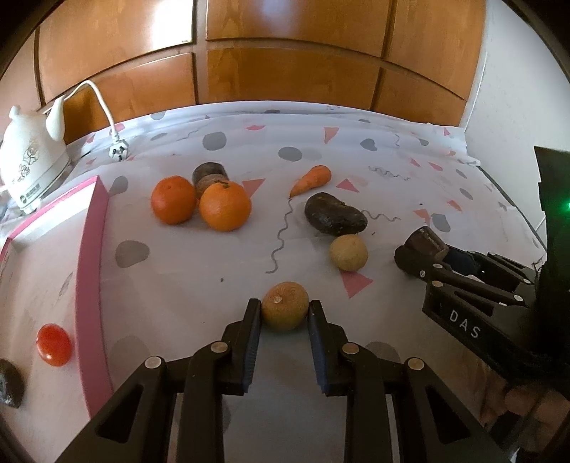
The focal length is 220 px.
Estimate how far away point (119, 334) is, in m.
0.100
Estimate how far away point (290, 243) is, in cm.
16.5
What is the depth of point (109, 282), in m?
0.121
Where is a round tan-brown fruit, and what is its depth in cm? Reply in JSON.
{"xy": [285, 302], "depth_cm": 10.9}
